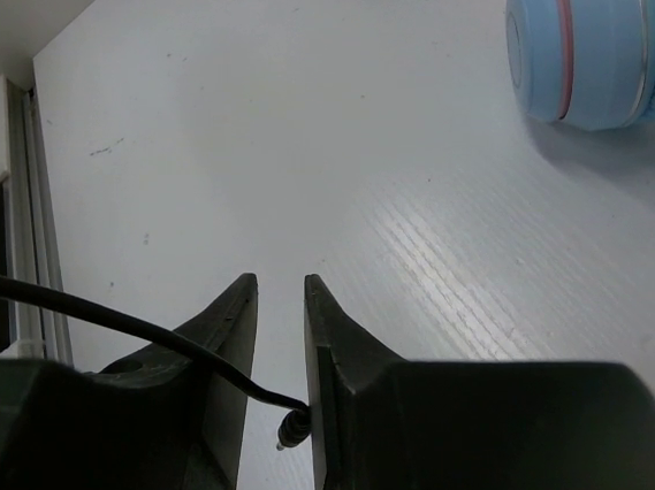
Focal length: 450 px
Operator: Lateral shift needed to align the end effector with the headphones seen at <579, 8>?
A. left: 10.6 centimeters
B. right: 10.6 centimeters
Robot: B. right: 10.6 centimeters
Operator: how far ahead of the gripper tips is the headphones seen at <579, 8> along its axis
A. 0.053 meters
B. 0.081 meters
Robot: B. 0.081 meters
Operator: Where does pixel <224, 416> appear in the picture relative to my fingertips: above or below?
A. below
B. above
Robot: A. below
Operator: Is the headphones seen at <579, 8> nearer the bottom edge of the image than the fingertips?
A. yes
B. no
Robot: B. no
